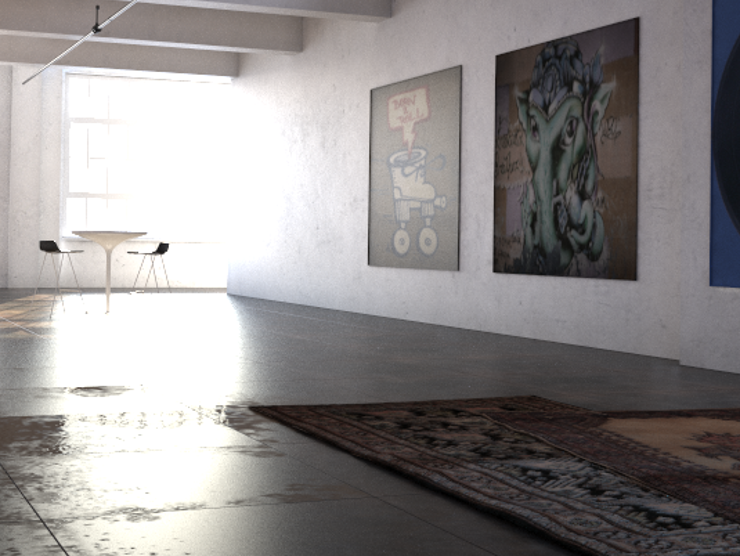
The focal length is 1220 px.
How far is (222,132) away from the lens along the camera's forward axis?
22.4 meters

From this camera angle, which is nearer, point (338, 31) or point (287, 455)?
point (287, 455)

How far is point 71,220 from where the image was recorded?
2132 centimetres

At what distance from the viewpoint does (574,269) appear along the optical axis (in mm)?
10683

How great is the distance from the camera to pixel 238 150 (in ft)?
63.3

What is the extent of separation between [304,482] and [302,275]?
12363 millimetres

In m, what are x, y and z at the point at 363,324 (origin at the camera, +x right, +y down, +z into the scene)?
(-0.08, 0.48, 12.87)

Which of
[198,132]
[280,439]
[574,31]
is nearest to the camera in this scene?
[280,439]

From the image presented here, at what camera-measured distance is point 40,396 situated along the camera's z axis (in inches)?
258

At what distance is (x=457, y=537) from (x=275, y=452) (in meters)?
1.49

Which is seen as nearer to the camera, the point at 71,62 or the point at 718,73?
the point at 718,73

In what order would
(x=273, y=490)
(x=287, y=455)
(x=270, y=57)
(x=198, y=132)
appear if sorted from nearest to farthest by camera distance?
(x=273, y=490), (x=287, y=455), (x=270, y=57), (x=198, y=132)

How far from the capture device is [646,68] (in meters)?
9.76

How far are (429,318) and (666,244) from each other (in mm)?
4076

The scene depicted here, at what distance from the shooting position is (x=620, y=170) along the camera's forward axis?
10.1 meters

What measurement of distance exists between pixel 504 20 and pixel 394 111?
2505 millimetres

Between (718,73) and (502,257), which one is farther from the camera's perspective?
(502,257)

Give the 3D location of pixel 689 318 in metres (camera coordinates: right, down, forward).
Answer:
(2.30, 0.29, 8.96)

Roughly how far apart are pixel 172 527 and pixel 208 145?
751 inches

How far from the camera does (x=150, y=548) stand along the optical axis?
3388mm

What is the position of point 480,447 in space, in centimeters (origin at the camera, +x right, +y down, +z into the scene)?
(45, 69, 509)

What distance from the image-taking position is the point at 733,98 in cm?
850

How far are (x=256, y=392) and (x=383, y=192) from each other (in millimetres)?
7567
